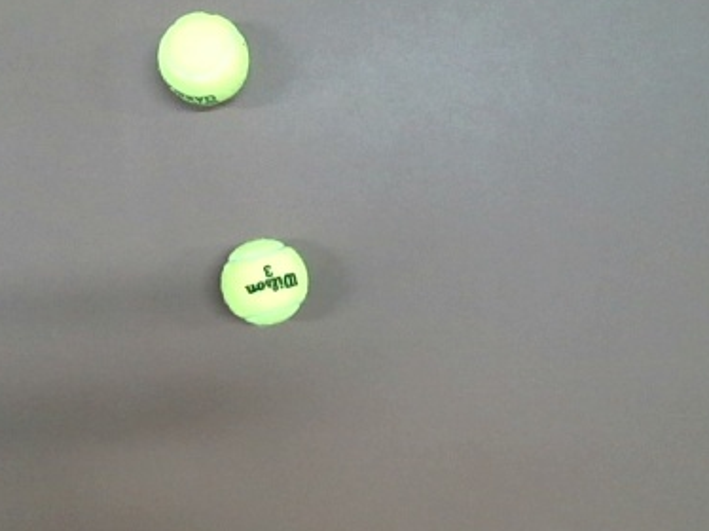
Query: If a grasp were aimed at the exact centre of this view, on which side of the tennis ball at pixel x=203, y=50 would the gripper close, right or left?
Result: Right
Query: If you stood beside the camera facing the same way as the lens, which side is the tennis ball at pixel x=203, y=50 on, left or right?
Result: Left
